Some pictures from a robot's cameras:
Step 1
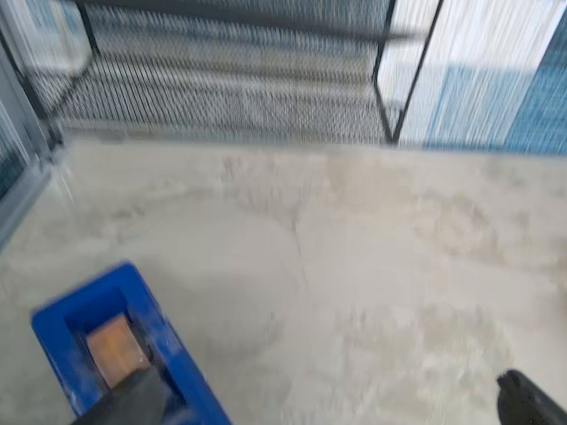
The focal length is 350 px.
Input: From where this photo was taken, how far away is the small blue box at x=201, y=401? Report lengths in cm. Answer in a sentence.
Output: The distance between the lens and the small blue box at x=201, y=401 is 19.0cm.
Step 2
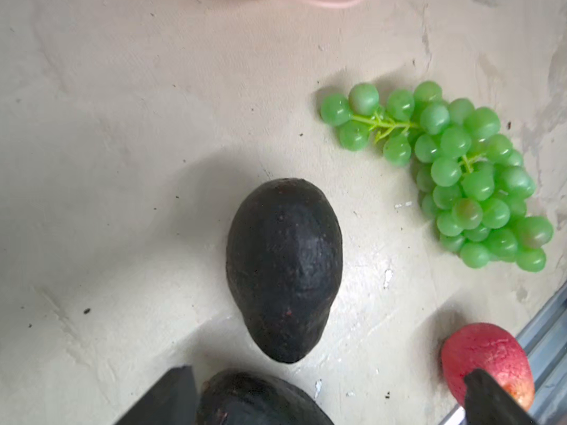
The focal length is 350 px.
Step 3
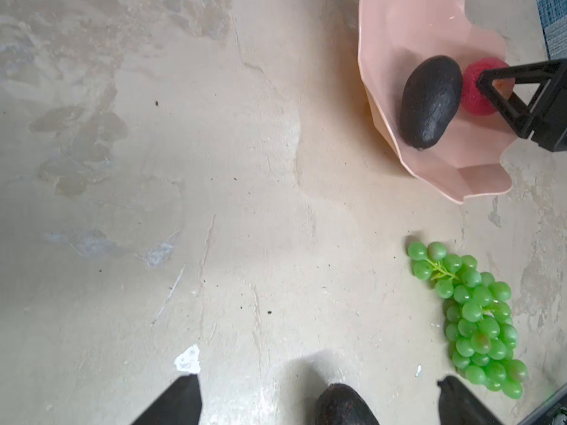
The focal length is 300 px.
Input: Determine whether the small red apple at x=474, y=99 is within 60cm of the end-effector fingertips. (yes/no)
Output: yes
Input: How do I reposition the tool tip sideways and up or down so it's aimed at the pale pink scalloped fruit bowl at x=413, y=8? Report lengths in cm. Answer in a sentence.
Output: Getting the TCP in line with the pale pink scalloped fruit bowl at x=413, y=8 takes 10.3cm right and 13.3cm up.
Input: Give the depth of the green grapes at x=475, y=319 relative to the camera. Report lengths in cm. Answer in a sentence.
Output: In this image, the depth of the green grapes at x=475, y=319 is roughly 30.4cm.
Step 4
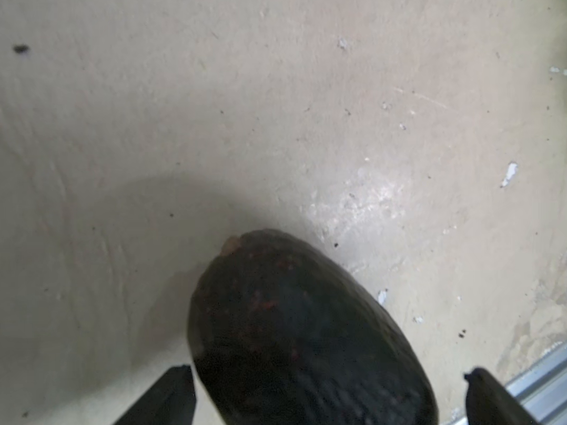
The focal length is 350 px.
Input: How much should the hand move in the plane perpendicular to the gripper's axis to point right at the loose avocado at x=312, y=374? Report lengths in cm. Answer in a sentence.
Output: The lateral and vertical move bringing the gripper in line with the loose avocado at x=312, y=374 is 0.5cm left and 1.6cm up.
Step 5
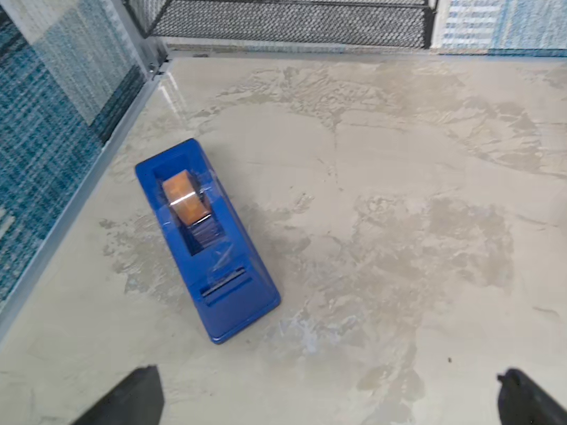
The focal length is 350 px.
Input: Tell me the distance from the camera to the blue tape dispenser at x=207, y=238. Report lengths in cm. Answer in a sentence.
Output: From where the picture was taken, the blue tape dispenser at x=207, y=238 is about 28.3cm away.
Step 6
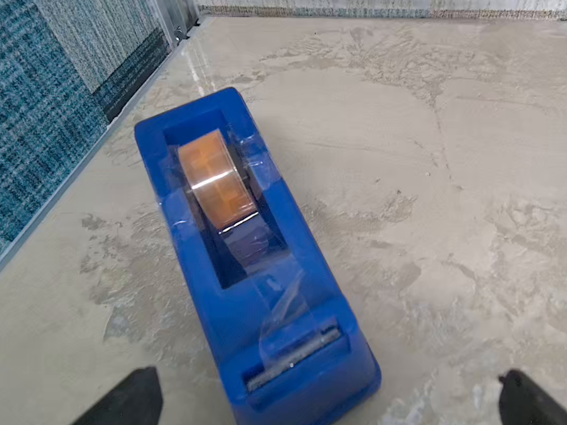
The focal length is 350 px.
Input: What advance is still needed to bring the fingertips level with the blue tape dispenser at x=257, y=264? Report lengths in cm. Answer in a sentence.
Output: In the pointing direction, the distance still to close between the jaws and the blue tape dispenser at x=257, y=264 is 5.3cm.
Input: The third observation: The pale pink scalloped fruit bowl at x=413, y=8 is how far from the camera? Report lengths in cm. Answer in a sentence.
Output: In camera coordinates, the pale pink scalloped fruit bowl at x=413, y=8 has a depth of 34.2cm.
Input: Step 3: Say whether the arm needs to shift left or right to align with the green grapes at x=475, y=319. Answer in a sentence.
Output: Horizontally, the green grapes at x=475, y=319 are offset from the gripper to the right.
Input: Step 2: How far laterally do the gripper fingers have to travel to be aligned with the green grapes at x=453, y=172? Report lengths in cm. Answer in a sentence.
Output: The lateral move that lines the hand up with the green grapes at x=453, y=172 is 7.4cm right.
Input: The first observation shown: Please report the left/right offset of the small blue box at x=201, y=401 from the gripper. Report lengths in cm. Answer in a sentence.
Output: Laterally, the small blue box at x=201, y=401 lies away from the gripper tips by 7.0cm left.
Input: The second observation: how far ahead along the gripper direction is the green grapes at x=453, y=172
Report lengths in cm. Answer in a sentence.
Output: The green grapes at x=453, y=172 lie ahead of the gripper tips, along the gripper axis, by 13.4cm.
